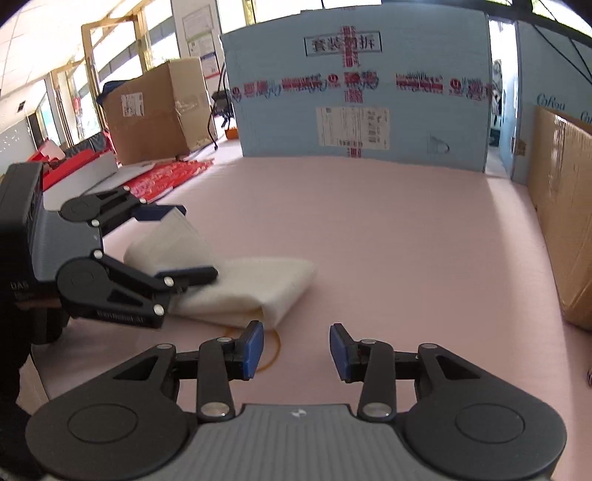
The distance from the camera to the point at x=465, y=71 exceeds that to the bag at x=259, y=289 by 0.088 meters.
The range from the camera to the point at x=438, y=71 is 0.299 meters.
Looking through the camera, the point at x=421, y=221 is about 0.278 meters away.
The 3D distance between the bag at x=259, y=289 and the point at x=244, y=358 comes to 0.098 meters.
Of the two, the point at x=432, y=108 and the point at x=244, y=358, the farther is the point at x=432, y=108.
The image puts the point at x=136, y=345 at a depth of 0.192 meters.
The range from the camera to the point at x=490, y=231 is 0.247 meters.
